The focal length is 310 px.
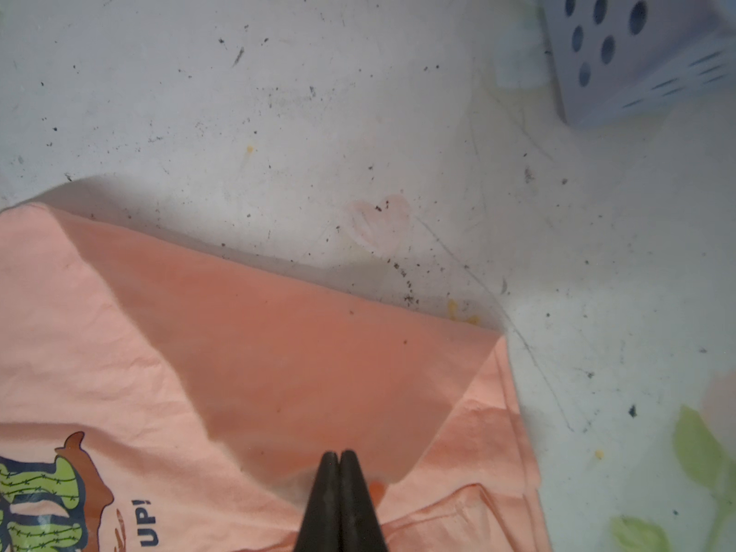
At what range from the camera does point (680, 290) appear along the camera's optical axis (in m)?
0.166

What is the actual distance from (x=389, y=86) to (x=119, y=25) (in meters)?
0.172

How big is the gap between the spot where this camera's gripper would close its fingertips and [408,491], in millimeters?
96

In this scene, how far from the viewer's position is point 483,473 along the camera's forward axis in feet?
0.534

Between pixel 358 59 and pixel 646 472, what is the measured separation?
0.252 m

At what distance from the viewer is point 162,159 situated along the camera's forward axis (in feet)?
0.596

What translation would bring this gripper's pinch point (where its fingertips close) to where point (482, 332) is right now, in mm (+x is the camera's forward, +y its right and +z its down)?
(77, 69, -27)

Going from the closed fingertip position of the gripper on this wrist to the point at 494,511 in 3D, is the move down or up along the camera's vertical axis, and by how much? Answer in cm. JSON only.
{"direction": "down", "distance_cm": 6.3}

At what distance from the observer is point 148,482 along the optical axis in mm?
179

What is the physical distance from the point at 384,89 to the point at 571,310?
14.7 cm

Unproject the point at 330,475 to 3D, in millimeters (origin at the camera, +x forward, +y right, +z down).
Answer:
(77, -10, 49)

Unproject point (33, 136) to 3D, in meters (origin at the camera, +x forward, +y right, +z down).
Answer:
(0.187, -0.221, -0.087)

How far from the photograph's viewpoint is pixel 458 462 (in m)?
0.163

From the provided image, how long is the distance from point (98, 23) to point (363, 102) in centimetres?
17.5

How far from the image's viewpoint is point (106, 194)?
0.184 m

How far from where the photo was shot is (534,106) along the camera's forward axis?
0.169m

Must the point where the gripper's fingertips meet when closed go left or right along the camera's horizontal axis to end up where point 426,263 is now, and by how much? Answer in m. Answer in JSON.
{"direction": "right", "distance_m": 0.041}

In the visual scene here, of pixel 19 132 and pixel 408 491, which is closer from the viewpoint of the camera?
pixel 408 491

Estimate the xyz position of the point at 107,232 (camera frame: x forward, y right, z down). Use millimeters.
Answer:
(181, -164, -26)

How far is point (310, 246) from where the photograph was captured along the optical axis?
177 millimetres

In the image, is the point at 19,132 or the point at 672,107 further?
the point at 19,132

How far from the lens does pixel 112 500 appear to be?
0.602 ft

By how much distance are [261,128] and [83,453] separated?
230mm

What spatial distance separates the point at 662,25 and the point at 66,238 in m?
0.296
